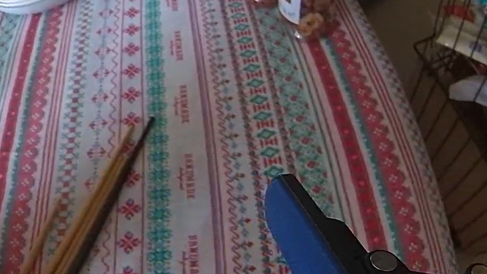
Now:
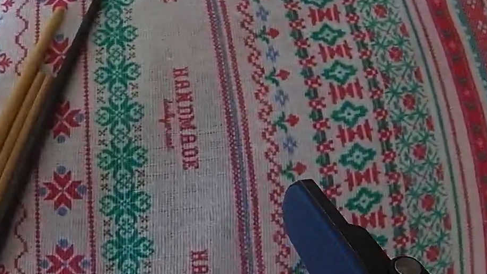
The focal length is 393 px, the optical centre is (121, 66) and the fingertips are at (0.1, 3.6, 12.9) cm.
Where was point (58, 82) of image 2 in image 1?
[129, 161]
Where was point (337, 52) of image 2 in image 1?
[270, 142]
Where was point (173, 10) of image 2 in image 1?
[186, 127]
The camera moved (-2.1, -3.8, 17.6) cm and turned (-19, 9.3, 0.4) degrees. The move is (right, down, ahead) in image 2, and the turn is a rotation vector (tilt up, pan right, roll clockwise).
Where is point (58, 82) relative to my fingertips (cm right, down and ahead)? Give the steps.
In image 1: (129, 161)
Lens distortion: small
Corrected for the turn = (129, 161) rotated by (19, -9.3, -0.4) degrees = (65, 29)
Shift in y = 29 - 82 = -53 px
Pixels from centre = 29 - 66 = -37 px
Depth = (focal length * move down - pixels from centre * move ahead) / shift = (393 * (-3.8) - (-37) * 17.6) / (-53) = (-1493.4 - (-651.2)) / (-53) = -842.2 / (-53) = 15.9 cm
Right of the camera = (x - centre x) * depth / focal length = (58 - 121) * 15.9 / 393 = -2.5 cm
Down from the camera = (y - centre y) * depth / focal length = (82 - 66) * 15.9 / 393 = 0.6 cm
Offset = (right, down, depth) - fingertips = (-2.5, 0.6, 15.9) - (0.1, 3.6, 12.9) = (-2.6, -3.0, 3.0) cm
Between the fingers? no
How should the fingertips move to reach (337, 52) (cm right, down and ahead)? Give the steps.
In image 1: (270, 142)
Lens distortion: large, but it mostly cancels out here
Corrected for the turn = (270, 142) rotated by (19, -9.3, -0.4) degrees = (199, 9)
Shift in x = 199 - 337 = -138 px
Pixels from centre = 199 - 121 = 78 px
Depth = (focal length * move right - pixels from centre * move ahead) / shift = (393 * (-2.1) - 78 * 17.6) / (-138) = (-825.3 - 1372.8) / (-138) = -2198.1 / (-138) = 15.9 cm
Right of the camera: about 9.8 cm
Down from the camera: about -0.6 cm
Offset = (right, down, depth) - fingertips = (9.8, -0.6, 15.9) - (0.1, 3.6, 12.9) = (9.7, -4.2, 3.0) cm
Between the fingers? no
